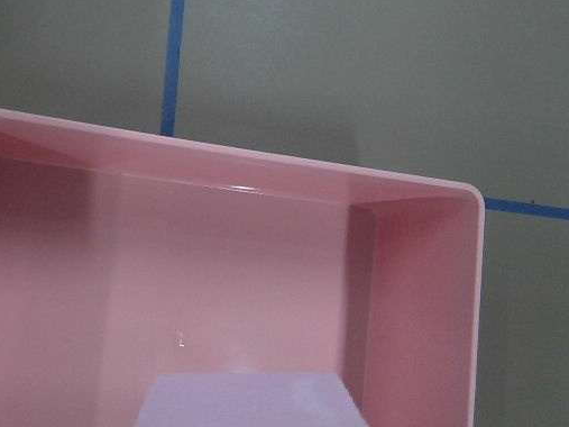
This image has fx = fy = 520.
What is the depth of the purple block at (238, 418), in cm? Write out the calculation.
True size ≈ 6.3 cm
Opposite edges: (138, 418), (361, 418)
Size in pixels = 361 − 138 = 223 px
Depth = focal length × true size ÷ size in pixels = 520 × 6.3 ÷ 223 = 14.7 cm
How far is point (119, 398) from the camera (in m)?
0.355
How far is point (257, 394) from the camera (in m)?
0.156
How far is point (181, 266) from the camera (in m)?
0.373
